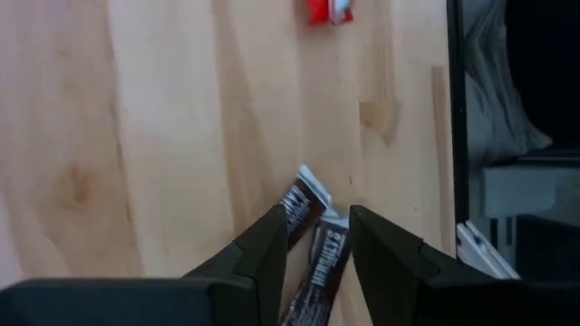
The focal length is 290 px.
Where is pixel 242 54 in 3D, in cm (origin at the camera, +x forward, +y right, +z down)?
(14.8, -2.5, -5.6)

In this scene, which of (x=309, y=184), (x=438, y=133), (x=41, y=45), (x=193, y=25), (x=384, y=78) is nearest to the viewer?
(x=41, y=45)

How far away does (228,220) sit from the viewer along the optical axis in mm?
148

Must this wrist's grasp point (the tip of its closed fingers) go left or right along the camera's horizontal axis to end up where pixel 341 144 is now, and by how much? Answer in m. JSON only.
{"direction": "right", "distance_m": 0.020}

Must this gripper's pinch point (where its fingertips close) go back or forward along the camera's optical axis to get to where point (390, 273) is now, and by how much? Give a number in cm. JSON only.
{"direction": "back", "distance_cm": 3.7}

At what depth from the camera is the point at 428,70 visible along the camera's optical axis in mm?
218

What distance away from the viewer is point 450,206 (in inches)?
9.40

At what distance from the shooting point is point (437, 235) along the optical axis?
9.15 inches

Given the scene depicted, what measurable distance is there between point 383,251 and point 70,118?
0.125 m

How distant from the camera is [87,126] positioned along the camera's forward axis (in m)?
0.118

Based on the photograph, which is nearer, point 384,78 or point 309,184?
point 309,184

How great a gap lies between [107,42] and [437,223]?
24.1cm

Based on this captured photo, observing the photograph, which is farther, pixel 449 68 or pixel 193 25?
pixel 449 68

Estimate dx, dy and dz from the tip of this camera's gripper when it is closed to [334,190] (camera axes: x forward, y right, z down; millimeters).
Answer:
(71, 16, -4)

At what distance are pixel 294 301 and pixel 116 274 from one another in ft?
0.285

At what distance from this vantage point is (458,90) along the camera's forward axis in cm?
23.6

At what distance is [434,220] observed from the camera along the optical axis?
22.9 cm

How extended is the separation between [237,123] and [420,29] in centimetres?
15.7

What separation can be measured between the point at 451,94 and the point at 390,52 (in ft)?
0.240

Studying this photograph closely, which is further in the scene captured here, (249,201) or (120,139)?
(249,201)

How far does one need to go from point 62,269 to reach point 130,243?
0.083ft

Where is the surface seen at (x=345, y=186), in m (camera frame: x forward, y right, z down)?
(0.184, 0.033, 0.013)

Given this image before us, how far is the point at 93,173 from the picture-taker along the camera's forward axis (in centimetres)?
12.0

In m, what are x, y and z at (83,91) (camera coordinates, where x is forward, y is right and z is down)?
(0.117, -0.084, -0.030)

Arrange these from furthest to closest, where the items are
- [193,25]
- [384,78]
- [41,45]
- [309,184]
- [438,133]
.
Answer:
[438,133]
[384,78]
[309,184]
[193,25]
[41,45]

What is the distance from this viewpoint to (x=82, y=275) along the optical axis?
11.9cm

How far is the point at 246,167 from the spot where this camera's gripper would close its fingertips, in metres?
0.057
